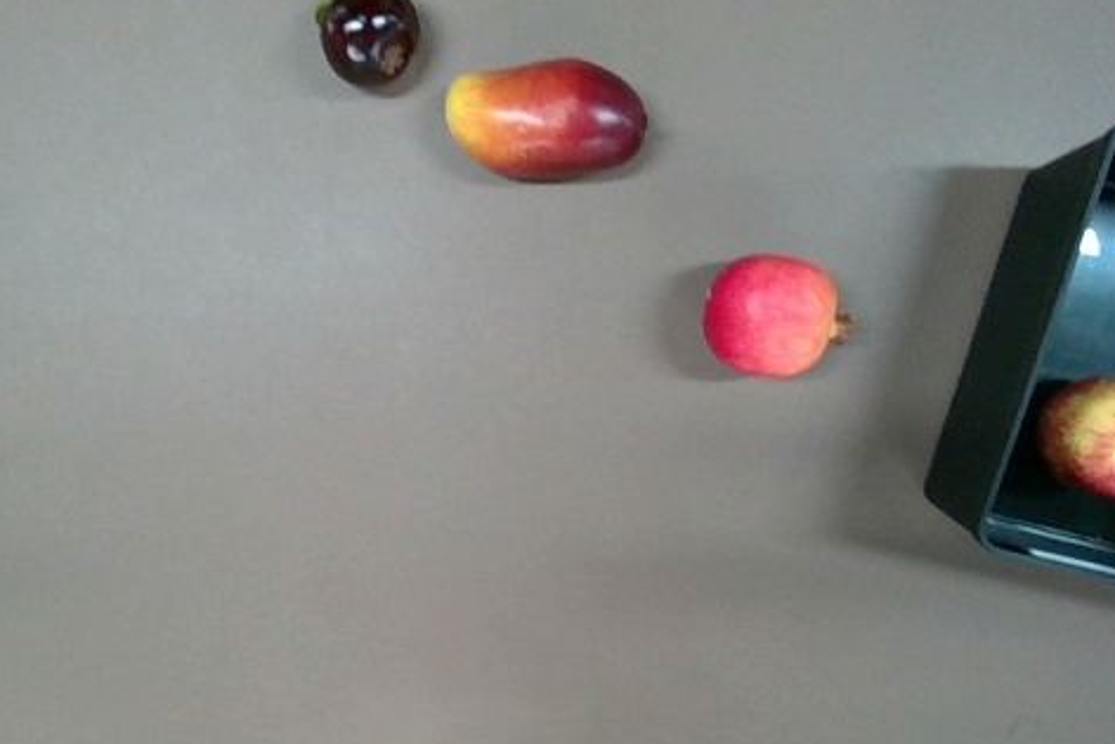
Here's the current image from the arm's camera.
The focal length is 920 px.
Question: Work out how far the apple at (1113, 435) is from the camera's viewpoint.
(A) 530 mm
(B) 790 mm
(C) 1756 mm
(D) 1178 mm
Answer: (A)

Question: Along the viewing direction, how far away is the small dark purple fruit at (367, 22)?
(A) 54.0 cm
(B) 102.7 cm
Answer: (A)

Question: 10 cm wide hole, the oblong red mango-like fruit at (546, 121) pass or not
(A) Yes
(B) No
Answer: (A)

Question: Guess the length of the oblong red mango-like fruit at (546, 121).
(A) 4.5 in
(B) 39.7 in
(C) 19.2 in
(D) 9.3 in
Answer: (A)

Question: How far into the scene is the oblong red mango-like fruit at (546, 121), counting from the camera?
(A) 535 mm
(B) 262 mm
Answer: (A)

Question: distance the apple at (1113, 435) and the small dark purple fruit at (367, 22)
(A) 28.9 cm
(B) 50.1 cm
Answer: (B)

